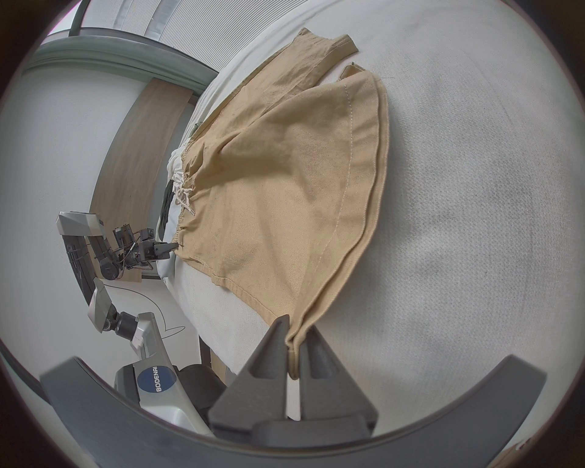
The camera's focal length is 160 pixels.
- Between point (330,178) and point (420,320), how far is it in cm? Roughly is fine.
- 10 centimeters
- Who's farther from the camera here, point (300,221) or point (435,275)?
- Point (300,221)
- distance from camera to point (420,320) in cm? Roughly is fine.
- 6 centimeters
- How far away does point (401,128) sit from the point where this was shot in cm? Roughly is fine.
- 8 centimeters
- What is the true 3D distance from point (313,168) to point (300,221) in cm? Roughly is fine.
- 4 centimeters
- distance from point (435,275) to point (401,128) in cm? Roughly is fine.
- 10 centimeters
